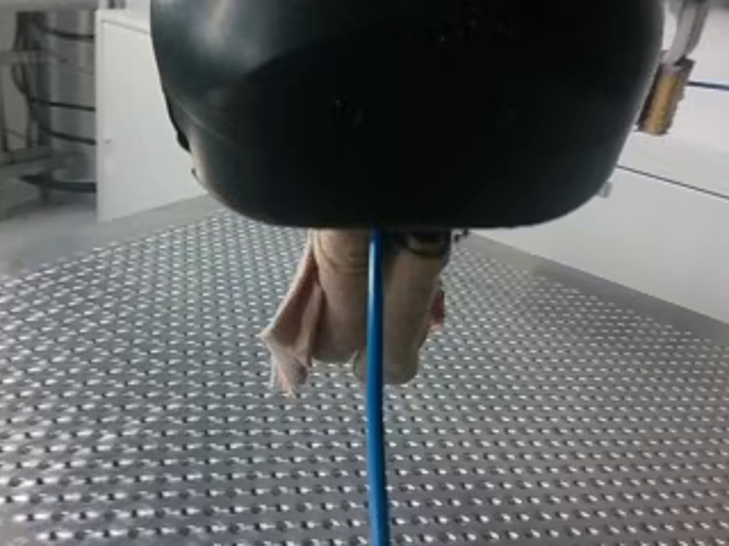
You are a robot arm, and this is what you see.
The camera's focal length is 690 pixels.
(1) Is the spot at pixel column 115, row 340 in front of the spot at pixel column 725, row 394, as seen from the camera?
Solution: Yes
(2) Which is farther away in this picture, the spot at pixel column 126, row 78 or the spot at pixel column 251, row 417?
Solution: The spot at pixel column 126, row 78
(3) How distant is the spot at pixel column 265, row 262 from the spot at pixel column 115, row 340? Round it.
Solution: 0.21 meters
(4) What's the depth to the spot at pixel column 62, row 153? Round it.
Solution: 2.31 meters
(5) need distance the spot at pixel column 673, row 228 to the spot at pixel column 251, row 417
Round it.
Solution: 0.95 meters
(6) The spot at pixel column 265, row 262 — depth? Round it.
Solution: 0.72 meters
(7) Give the depth of the spot at pixel column 673, row 228 relative to the camera. Round it.
Solution: 1.20 meters
(8) How far would I have to move to get from the spot at pixel column 725, row 394 to the spot at pixel column 126, row 78 in a straight line? Round it.
Solution: 1.69 meters
